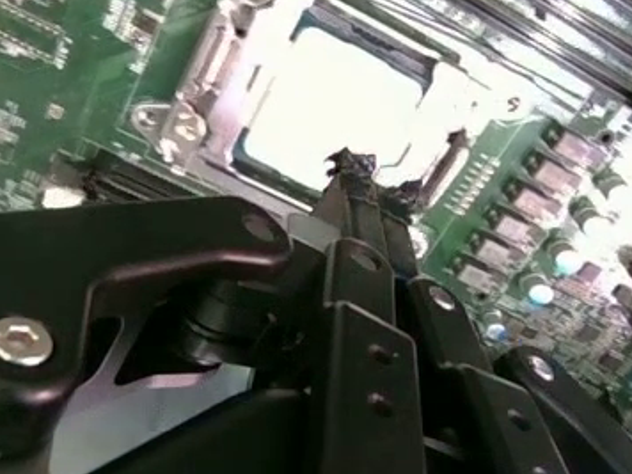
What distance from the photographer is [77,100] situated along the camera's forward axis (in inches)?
8.27

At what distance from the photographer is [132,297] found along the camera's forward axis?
0.091 m

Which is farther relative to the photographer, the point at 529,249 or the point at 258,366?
the point at 529,249

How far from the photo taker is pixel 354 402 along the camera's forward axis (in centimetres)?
8.0

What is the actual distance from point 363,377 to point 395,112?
13.1 cm

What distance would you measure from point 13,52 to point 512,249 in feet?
0.544

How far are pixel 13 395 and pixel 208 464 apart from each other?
2.1 cm

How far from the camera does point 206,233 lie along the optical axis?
0.341 feet

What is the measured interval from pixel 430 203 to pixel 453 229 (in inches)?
0.69

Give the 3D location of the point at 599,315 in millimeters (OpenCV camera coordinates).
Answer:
(100, 28, 249)

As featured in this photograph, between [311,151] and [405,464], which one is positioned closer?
[405,464]

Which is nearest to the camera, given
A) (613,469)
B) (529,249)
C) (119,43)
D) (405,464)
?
(405,464)

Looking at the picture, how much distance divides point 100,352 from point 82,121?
137mm

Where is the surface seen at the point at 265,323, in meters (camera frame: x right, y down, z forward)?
(-0.008, 0.014, 0.110)

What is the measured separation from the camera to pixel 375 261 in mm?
123

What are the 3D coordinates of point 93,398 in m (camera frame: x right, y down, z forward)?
(-0.030, 0.022, 0.093)

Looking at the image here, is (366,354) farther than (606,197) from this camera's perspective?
No

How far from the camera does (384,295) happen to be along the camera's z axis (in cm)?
11.2

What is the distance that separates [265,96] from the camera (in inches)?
7.95

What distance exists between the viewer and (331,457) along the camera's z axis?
7.0 centimetres

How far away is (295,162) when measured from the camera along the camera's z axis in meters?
0.211

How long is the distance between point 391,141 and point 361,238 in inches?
3.17

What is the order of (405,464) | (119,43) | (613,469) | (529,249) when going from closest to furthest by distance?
(405,464), (613,469), (119,43), (529,249)
